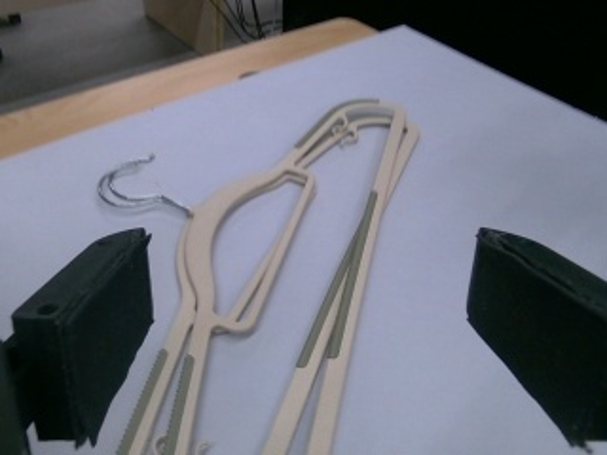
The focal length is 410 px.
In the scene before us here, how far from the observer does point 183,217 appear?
29.9cm

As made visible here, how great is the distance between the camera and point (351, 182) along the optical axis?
13.86 inches

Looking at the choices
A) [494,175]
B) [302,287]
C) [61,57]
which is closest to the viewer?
[302,287]

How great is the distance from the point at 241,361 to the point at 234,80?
35.0 cm

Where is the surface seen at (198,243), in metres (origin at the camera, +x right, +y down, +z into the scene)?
(-0.073, 0.011, 0.280)

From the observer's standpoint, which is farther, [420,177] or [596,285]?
[420,177]

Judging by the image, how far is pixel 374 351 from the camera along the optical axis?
251 mm

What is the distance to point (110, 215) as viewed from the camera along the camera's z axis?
0.949 feet

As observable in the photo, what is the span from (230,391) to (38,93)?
61.52 inches

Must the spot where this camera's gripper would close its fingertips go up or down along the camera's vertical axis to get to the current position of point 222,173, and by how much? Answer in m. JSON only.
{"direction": "up", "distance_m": 0.052}

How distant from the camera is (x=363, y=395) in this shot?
23.2 centimetres

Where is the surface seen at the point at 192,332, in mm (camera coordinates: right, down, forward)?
(-66, 62, 239)

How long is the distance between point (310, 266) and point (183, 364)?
0.107 meters

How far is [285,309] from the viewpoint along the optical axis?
0.260m

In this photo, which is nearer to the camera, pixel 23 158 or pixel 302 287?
pixel 302 287

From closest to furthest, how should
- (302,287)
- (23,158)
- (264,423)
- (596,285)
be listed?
(596,285)
(264,423)
(302,287)
(23,158)

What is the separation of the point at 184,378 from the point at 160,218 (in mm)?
123

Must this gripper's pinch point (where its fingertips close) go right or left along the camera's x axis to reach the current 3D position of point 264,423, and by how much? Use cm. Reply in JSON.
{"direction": "left", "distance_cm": 2.0}

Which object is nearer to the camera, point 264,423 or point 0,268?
point 264,423

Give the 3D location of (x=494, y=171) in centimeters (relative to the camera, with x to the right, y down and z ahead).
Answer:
(17.3, -5.1, 39.1)

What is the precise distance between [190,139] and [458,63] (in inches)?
14.31

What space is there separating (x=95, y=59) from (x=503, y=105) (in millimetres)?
1609

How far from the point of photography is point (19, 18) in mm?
1708

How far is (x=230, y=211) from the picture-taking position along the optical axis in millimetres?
309

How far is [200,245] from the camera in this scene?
0.280m

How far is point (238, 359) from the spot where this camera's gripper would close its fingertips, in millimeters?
143

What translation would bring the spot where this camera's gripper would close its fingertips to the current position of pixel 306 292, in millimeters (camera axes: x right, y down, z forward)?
(2, 35, 157)
